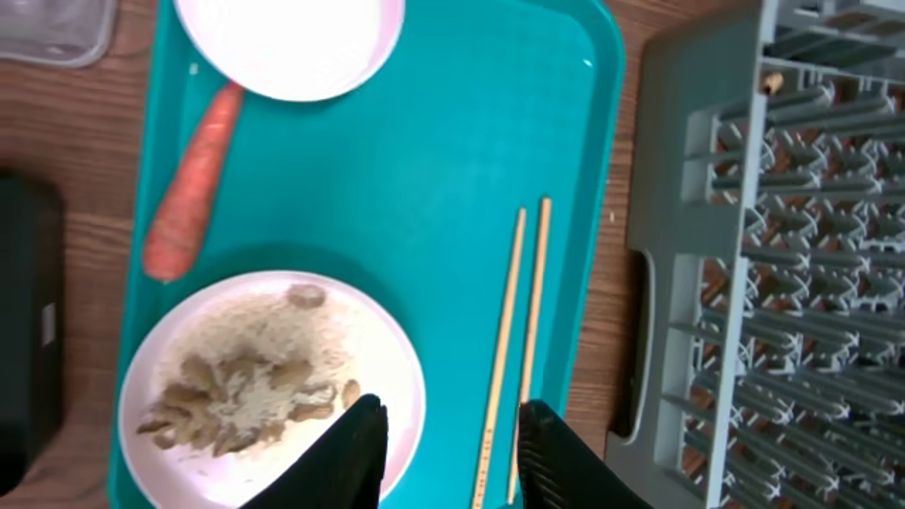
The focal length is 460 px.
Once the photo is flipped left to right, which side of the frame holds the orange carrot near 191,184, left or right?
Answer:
Right
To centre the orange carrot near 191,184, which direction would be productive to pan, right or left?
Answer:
Left
